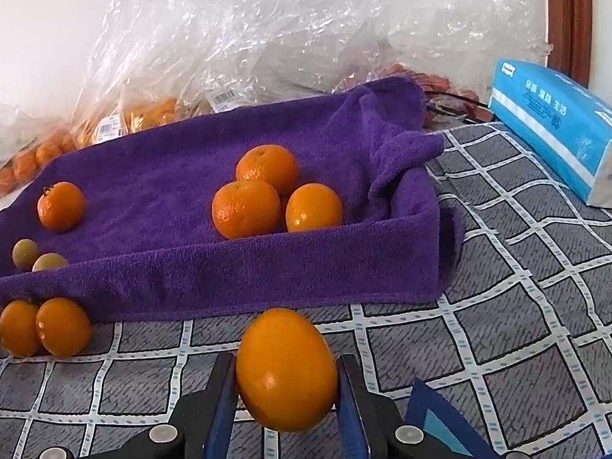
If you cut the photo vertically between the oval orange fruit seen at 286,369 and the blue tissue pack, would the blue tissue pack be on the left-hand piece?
No.
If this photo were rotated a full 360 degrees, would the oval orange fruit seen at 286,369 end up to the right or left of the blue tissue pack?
Left.
